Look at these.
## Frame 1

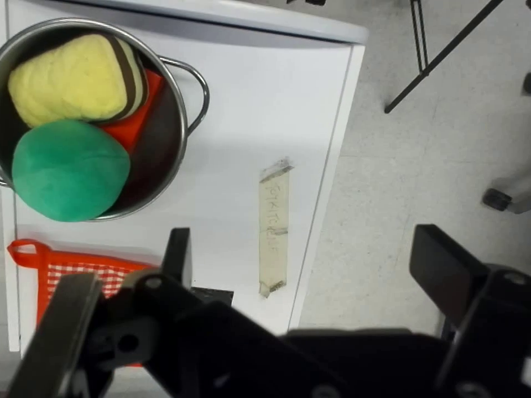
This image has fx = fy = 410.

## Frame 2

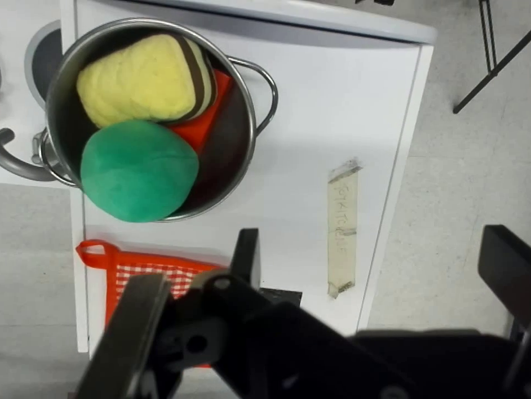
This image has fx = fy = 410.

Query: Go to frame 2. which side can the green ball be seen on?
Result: left
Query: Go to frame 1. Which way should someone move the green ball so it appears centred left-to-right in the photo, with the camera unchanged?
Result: right
